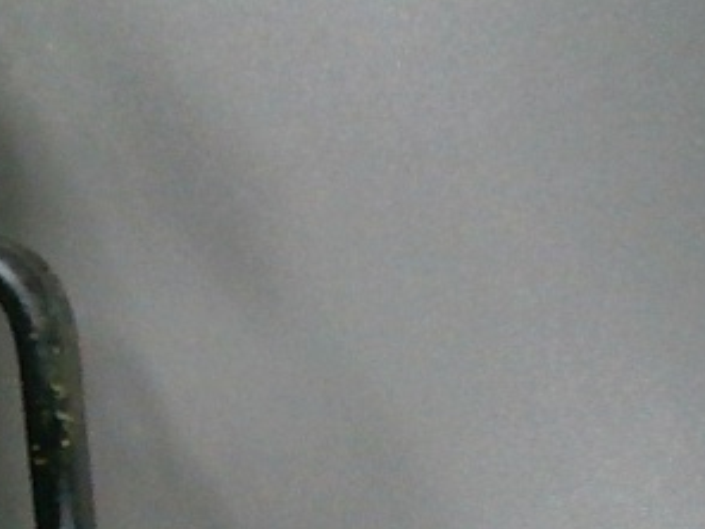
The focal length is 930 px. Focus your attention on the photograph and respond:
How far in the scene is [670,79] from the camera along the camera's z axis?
0.273m

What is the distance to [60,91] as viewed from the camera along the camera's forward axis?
27.3 centimetres

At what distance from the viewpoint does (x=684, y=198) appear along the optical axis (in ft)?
0.909

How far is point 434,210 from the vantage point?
0.907 ft

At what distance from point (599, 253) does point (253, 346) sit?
10.8cm

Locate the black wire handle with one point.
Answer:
(51,484)

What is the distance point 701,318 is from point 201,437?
15.9 centimetres

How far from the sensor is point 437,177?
10.84 inches

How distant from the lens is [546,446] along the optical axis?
0.935 feet

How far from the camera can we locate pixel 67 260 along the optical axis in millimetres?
278

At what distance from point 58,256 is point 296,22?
97 millimetres

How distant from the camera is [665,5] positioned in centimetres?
27.1

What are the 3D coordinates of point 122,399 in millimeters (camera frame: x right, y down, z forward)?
(-70, 41, 282)

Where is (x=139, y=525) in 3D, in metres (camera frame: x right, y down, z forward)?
(-0.067, 0.082, 0.287)

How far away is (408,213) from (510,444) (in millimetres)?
79
